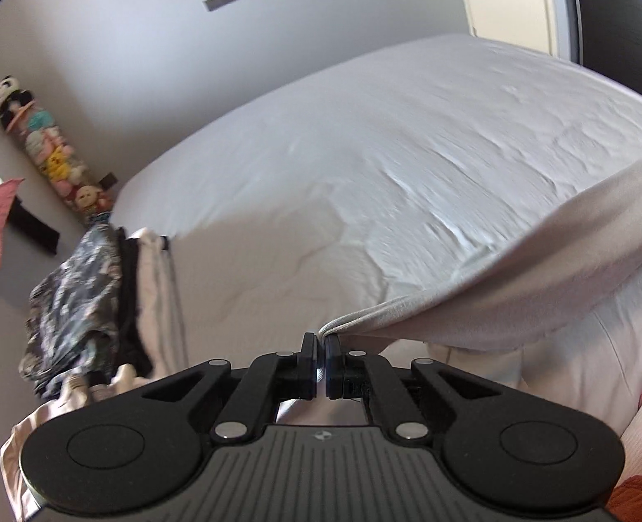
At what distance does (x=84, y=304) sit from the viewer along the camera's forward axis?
0.320 m

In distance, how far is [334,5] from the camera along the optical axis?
1437mm

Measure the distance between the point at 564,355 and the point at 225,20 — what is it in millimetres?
2029

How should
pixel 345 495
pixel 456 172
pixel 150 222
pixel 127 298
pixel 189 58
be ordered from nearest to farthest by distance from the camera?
1. pixel 345 495
2. pixel 127 298
3. pixel 456 172
4. pixel 150 222
5. pixel 189 58

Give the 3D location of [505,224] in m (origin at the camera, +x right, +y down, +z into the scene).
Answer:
(0.256, -0.052, 0.373)

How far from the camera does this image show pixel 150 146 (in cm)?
166.1

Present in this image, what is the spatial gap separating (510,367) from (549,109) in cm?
61.3

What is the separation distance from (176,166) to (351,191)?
677 mm

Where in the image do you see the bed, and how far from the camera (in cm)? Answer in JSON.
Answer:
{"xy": [362, 156], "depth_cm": 56.9}

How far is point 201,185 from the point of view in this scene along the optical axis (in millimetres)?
730

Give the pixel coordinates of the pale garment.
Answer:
(507, 272)

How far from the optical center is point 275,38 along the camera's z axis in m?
1.499

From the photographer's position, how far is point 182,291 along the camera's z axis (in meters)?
0.500

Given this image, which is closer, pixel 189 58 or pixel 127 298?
pixel 127 298

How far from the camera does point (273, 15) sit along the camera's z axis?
54.98 inches

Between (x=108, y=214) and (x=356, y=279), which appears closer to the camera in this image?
(x=356, y=279)

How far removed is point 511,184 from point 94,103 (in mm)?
2103

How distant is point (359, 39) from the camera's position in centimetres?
163.0

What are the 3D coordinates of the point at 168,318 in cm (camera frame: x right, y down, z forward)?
(-22.7, 8.5, 41.6)
